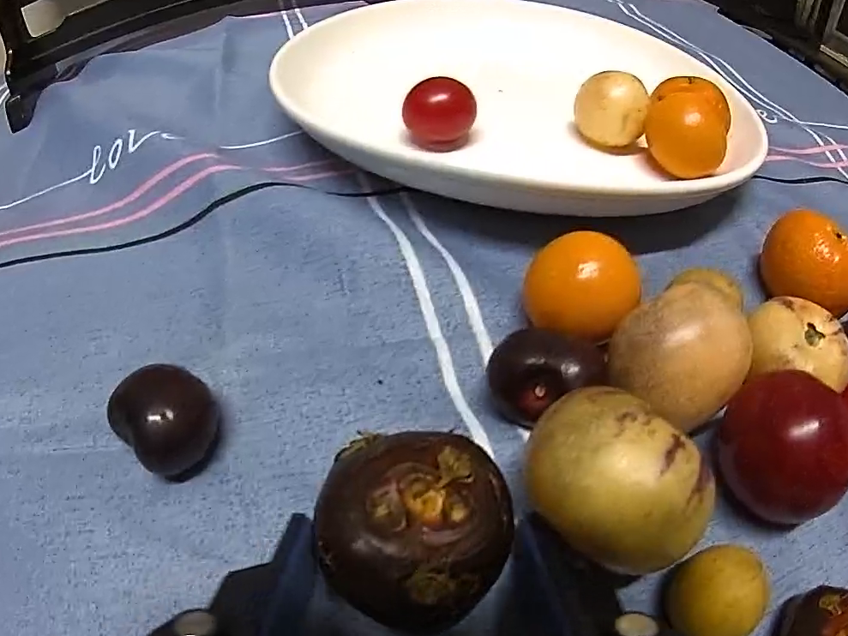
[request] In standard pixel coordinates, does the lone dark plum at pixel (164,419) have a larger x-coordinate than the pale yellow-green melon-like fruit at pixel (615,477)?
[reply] no
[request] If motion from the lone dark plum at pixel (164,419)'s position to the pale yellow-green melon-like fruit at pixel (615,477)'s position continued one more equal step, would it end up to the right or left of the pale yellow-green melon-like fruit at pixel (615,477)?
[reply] right
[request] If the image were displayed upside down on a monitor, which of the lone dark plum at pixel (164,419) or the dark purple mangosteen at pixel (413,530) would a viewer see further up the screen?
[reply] the dark purple mangosteen
